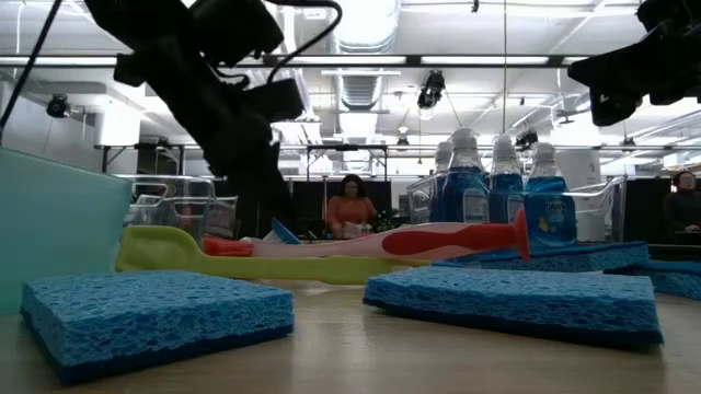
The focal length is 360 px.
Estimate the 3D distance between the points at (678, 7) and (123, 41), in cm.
52.4
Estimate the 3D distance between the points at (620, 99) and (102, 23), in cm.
49.7
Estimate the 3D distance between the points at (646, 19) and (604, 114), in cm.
10.3
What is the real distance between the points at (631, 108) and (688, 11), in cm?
9.9
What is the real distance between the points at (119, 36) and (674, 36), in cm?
49.6
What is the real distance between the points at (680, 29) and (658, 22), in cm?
2.4
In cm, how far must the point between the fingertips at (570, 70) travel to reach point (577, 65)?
0.8
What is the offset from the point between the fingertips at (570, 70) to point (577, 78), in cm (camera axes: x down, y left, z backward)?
0.8, -0.7, 0.1
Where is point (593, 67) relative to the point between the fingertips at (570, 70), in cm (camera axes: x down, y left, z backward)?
0.0, -1.5, 1.0
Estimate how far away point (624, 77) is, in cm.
32.6
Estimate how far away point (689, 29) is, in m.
0.32
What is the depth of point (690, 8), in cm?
32.1
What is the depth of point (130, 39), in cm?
34.1
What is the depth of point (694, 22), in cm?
31.6
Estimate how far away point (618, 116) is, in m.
0.39
